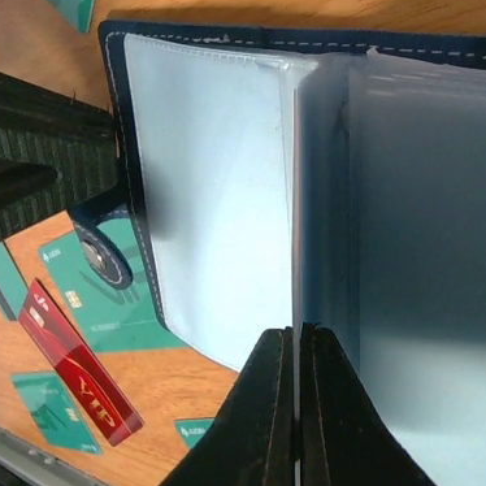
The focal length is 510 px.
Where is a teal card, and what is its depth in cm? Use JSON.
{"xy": [56, 415], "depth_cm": 30.1}
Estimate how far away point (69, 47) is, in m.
0.15
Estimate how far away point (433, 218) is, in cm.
9.9
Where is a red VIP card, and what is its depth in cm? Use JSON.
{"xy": [77, 365], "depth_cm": 25.0}
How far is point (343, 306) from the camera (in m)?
0.12
